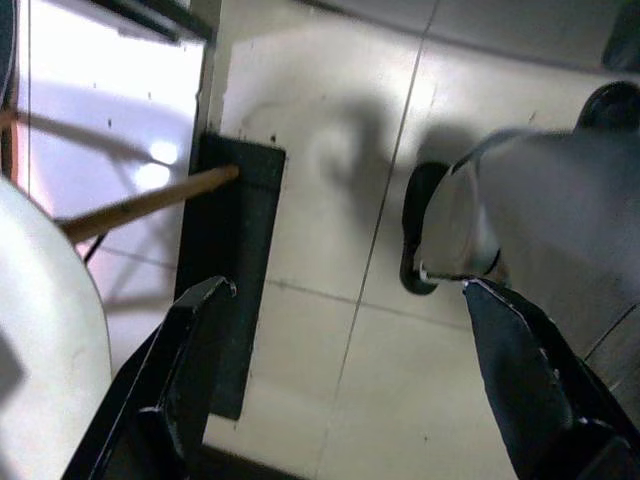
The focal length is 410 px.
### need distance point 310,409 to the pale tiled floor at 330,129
Around 46.6 centimetres

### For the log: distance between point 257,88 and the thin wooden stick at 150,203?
Around 25.0 centimetres

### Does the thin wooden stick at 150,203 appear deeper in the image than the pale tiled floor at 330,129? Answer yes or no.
No

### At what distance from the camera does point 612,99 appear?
Around 50.9 centimetres

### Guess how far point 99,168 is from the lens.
Around 61.9 centimetres

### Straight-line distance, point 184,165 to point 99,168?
Around 14.1 centimetres

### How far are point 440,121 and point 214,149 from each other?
Around 32.5 centimetres

